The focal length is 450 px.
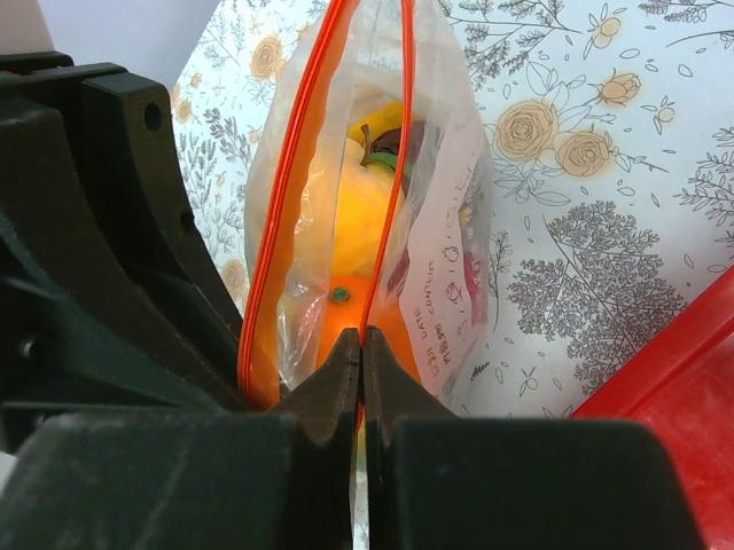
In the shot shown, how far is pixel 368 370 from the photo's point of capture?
104mm

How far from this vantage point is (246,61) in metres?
0.459

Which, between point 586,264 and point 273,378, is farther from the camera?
point 586,264

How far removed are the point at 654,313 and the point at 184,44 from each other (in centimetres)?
56.9

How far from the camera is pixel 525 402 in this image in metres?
0.279

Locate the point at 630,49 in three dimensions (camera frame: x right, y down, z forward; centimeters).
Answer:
(14.9, -13.1, 25.3)

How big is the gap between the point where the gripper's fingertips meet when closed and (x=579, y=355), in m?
0.170

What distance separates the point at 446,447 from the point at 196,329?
4.82 inches

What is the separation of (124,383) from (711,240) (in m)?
0.269

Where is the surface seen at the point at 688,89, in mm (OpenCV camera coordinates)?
(170, -101, 236)

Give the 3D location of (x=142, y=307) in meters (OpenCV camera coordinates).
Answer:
(-0.058, 0.007, 0.115)

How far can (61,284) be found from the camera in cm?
9.5

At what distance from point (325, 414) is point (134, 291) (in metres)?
0.066

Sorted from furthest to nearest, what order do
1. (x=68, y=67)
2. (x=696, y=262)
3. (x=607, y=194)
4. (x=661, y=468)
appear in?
1. (x=607, y=194)
2. (x=696, y=262)
3. (x=68, y=67)
4. (x=661, y=468)

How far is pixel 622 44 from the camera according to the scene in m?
0.256

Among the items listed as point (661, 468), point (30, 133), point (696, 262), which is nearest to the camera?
point (661, 468)

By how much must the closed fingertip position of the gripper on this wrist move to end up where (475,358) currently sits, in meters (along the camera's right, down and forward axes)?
(0.073, 0.033, 0.150)

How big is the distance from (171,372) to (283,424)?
3.70 inches

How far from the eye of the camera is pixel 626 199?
25.1 cm

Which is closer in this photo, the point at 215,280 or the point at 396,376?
the point at 396,376

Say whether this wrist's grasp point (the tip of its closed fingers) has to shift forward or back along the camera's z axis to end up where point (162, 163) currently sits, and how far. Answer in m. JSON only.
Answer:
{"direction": "back", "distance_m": 0.020}

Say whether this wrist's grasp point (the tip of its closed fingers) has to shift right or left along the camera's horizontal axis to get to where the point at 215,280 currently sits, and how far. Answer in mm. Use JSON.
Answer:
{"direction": "left", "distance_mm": 47}

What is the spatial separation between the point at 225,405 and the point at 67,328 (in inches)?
1.78

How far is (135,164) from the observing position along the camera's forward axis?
0.118 metres

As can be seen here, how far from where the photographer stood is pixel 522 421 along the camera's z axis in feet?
0.113

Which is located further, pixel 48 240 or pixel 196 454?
pixel 48 240

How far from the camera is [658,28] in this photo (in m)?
0.245
